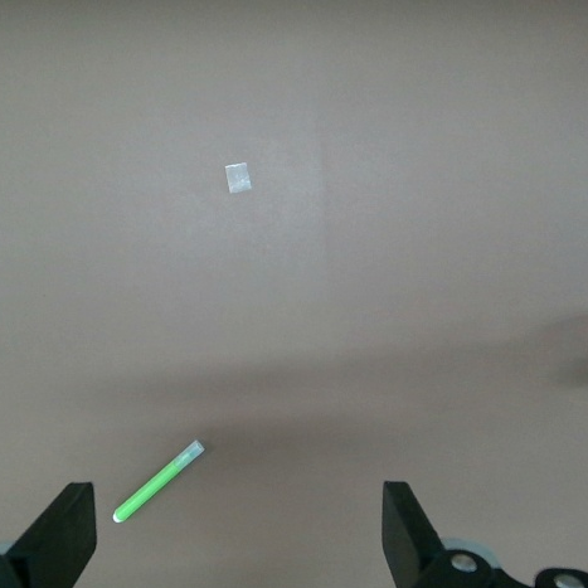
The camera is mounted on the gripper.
Q1. Teleop check — nudging the hand 70 centimetres forward, would it still be short of the green pen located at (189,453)?
A1. No.

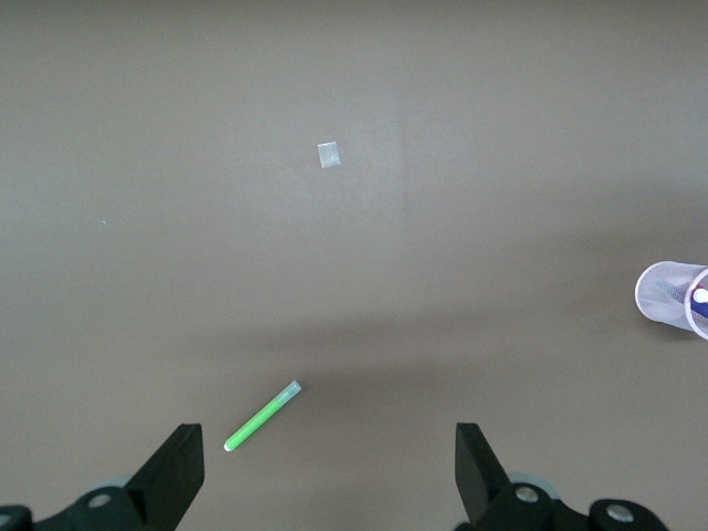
Q2. Teleop check — nudging the hand 90 centimetres forward, would it still be short of the green pen?
A2. No.

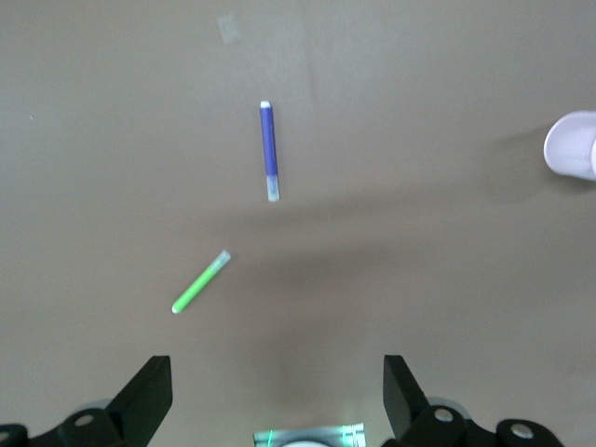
Q3. Teleop check — nudging the hand 60 centimetres forward, would it still be short of the green pen located at (201,281)?
A3. No.

